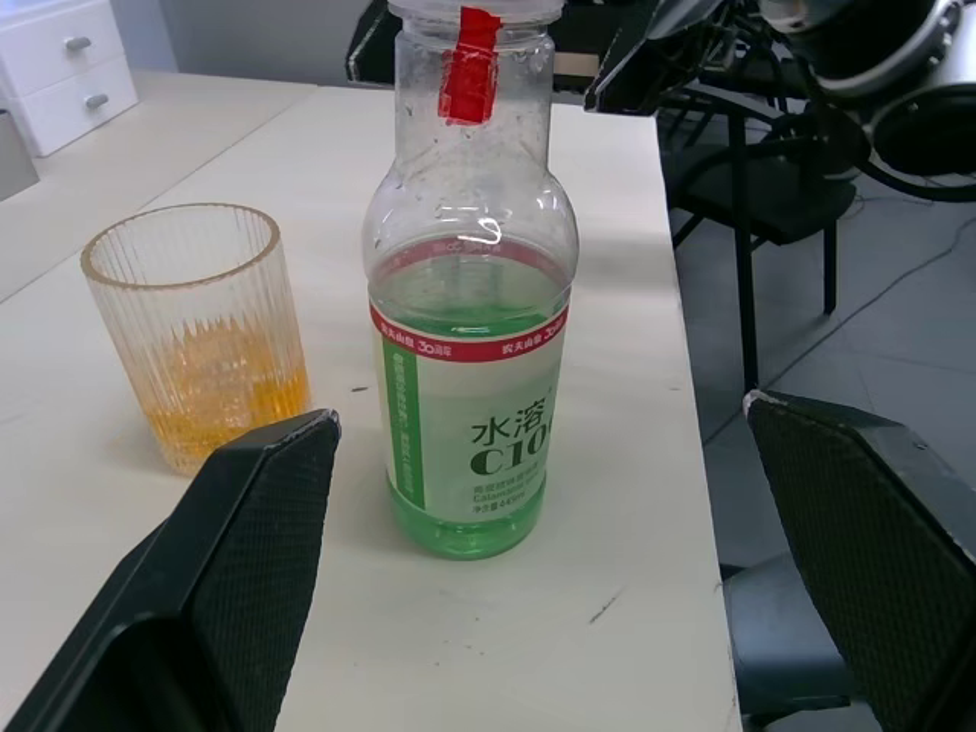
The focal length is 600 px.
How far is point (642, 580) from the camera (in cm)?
21.9
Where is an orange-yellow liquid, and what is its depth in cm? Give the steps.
Location: (202, 382)
Endpoints: (150, 423), (285, 348)
Size in pixels = √((285 - 150)² + (423 - 348)²) = 154 px
Actual size ≈ 5.9 cm
Depth = focal length · actual size / size in pixels = 600 · 5.9 / 154 = 23.0 cm
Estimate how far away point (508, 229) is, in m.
0.159
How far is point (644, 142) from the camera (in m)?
0.581
